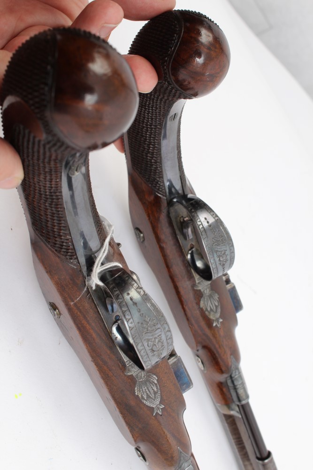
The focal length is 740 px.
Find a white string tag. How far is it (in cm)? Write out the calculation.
Location: (100, 262)
Endpoints: (94, 289), (113, 227)
Apparent span = √((113 − 94)² + (289 − 227)²) = 65 px
Actual span ≈ 3.1 cm
Distance = focal length × actual span ÷ apparent span = 740 × 3.1 ÷ 65 = 35.3 cm
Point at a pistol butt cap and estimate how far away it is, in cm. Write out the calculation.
Location: (92, 91)
Endpoints: (82, 36), (100, 147)
Apparent span = √((100 − 82)² + (147 − 36)²) = 112 px
Actual span ≈ 4.2 cm
Distance = focal length × actual span ÷ apparent span = 740 × 4.2 ÷ 112 = 27.8 cm
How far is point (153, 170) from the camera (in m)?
0.399
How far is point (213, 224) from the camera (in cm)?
38.7
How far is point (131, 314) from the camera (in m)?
0.342
